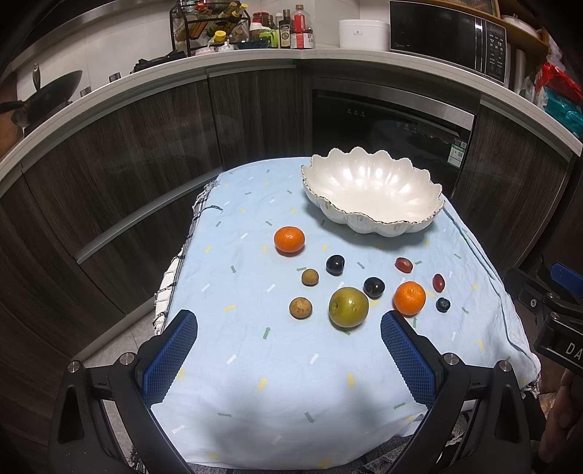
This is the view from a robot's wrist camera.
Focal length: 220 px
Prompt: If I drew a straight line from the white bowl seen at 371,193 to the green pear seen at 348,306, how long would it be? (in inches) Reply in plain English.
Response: ~12.1 inches

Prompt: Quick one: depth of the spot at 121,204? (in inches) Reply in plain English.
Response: The depth is 19.9 inches.

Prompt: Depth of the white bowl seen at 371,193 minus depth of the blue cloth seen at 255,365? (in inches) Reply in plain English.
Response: By about 8.7 inches.

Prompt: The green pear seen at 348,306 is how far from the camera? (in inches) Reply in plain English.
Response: Around 9.4 inches.

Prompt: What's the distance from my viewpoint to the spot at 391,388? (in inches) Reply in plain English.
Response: It's 7.8 inches away.

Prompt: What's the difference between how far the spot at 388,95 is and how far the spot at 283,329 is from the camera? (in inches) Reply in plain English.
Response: My estimate is 9.6 inches.

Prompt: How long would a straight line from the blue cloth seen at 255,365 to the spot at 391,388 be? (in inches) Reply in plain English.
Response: I'd say 6.3 inches.

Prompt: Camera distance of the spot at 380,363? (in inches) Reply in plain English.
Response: Its depth is about 8.8 inches.

